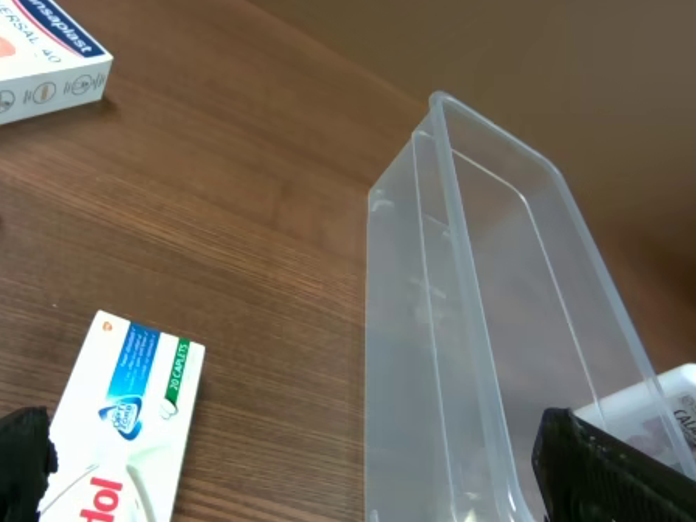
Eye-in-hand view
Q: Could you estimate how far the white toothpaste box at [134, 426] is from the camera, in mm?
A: 188 millimeters.
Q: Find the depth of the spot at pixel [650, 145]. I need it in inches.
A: 27.1 inches.
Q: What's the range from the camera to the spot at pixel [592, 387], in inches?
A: 12.4 inches.
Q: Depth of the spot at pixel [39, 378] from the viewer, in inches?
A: 7.8 inches.
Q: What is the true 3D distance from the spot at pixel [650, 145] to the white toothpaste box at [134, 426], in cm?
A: 72.0 centimeters.
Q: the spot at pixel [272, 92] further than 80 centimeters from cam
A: Nope.
